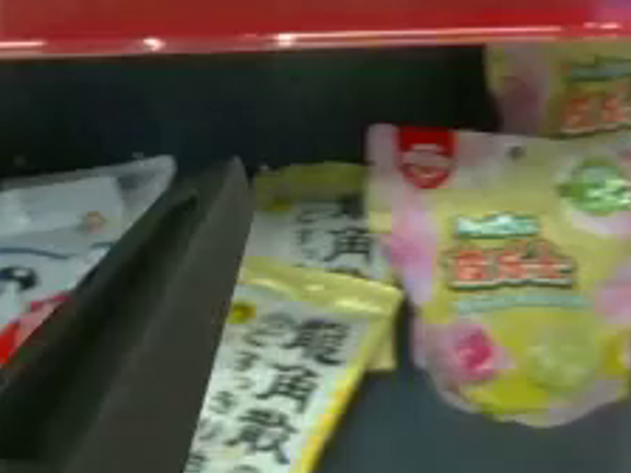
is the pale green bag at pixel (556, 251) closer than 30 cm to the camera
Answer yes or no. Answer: no
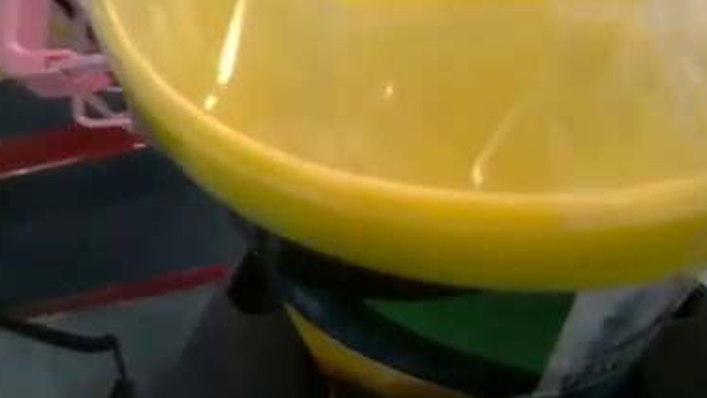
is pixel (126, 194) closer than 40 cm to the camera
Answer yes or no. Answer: no
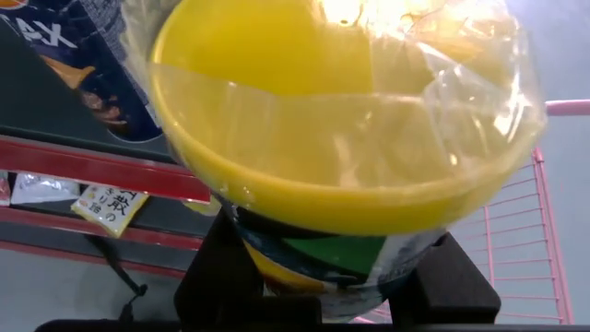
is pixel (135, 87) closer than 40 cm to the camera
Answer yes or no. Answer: yes
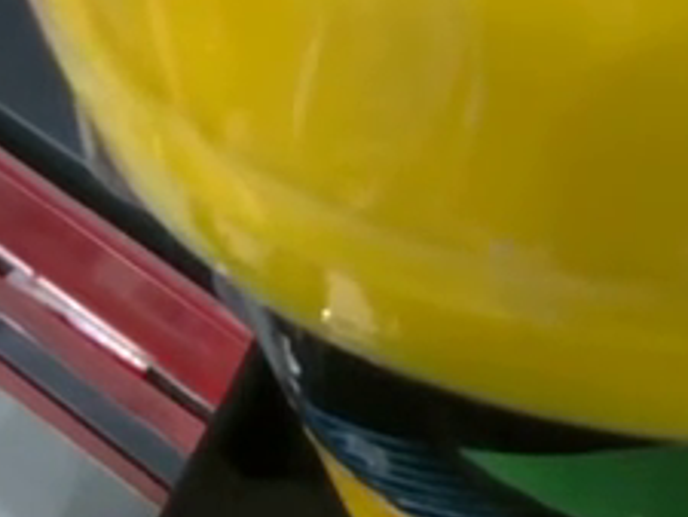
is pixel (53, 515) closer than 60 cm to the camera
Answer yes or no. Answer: no
